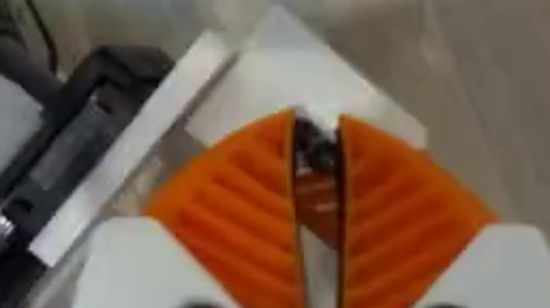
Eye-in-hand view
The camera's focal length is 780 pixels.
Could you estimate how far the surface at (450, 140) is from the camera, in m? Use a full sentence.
From the lens, the surface at (450, 140) is about 0.366 m away.
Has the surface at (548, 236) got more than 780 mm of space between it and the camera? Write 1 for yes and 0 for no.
0
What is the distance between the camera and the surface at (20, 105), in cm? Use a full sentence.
The estimated depth of the surface at (20, 105) from the camera is 19.8 cm.
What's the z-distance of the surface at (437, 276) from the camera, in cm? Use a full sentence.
The range from the camera to the surface at (437, 276) is 12.4 cm.
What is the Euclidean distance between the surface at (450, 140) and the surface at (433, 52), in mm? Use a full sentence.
The segment joining the surface at (450, 140) and the surface at (433, 52) has a length of 42 mm.
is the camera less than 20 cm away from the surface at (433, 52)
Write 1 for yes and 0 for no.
0
